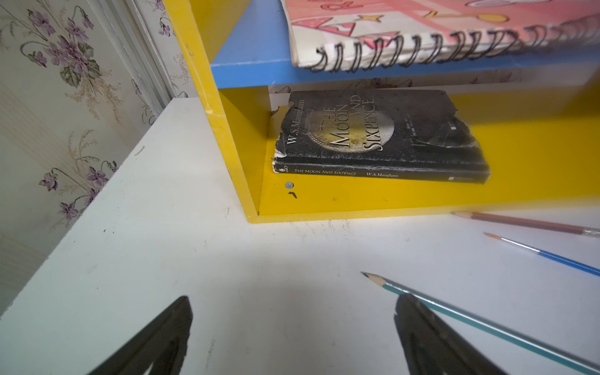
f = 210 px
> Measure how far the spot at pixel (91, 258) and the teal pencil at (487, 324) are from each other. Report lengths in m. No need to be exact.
0.34 m
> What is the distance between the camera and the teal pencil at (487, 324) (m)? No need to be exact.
0.15 m
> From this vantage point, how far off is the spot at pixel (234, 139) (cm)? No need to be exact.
15 cm
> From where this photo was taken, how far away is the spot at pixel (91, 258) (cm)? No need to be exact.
20 cm
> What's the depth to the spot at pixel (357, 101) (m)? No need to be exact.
0.30 m
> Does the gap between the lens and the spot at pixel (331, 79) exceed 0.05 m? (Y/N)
Y
